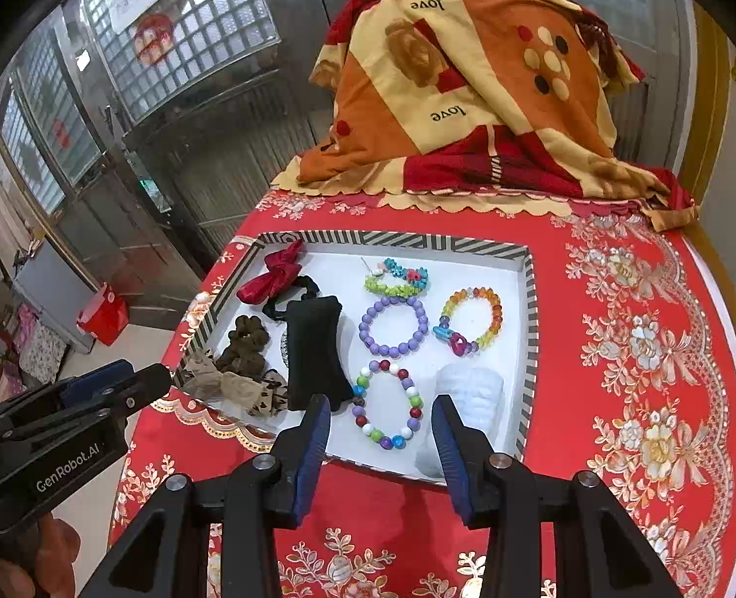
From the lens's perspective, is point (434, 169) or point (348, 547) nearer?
point (348, 547)

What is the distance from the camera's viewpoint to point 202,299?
368 millimetres

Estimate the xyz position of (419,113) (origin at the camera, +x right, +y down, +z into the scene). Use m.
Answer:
(0.082, -0.312, 0.433)

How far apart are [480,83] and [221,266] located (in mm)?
489

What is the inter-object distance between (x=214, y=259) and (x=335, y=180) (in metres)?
0.973

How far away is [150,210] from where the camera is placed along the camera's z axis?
0.913 m

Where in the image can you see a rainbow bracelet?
[469, 320]

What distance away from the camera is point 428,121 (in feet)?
1.416

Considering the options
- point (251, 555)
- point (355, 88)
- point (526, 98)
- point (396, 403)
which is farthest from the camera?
point (355, 88)

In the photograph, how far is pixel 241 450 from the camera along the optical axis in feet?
0.783

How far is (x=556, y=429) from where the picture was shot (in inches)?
7.59

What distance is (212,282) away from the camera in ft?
1.269

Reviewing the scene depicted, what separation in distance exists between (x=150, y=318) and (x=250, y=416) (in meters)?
2.039

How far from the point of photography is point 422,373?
0.818 feet

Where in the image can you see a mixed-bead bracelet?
[388,403]

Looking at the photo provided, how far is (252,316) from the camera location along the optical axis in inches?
12.21

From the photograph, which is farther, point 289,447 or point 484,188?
point 484,188

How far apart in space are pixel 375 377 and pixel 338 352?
0.046 meters

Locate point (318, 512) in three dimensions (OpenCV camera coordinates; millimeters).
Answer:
(-40, 167, 194)

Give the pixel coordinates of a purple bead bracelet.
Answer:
(393, 325)
